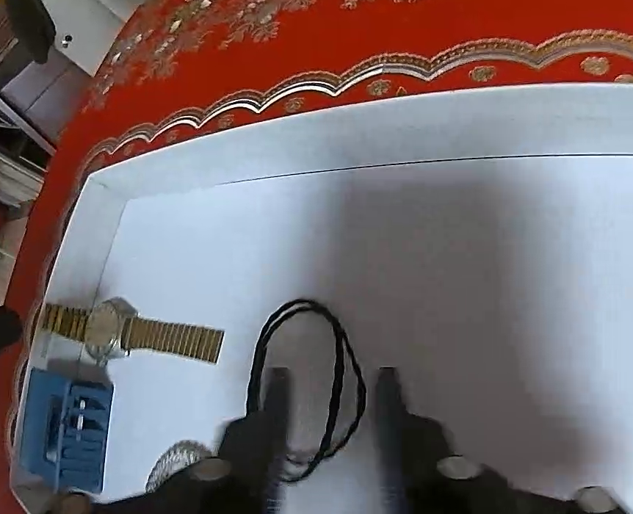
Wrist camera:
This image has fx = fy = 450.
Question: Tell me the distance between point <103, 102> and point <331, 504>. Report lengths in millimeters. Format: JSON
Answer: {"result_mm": 407}

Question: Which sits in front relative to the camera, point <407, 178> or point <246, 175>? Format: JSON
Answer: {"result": "point <407, 178>"}

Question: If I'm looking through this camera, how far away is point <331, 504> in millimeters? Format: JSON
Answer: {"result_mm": 142}

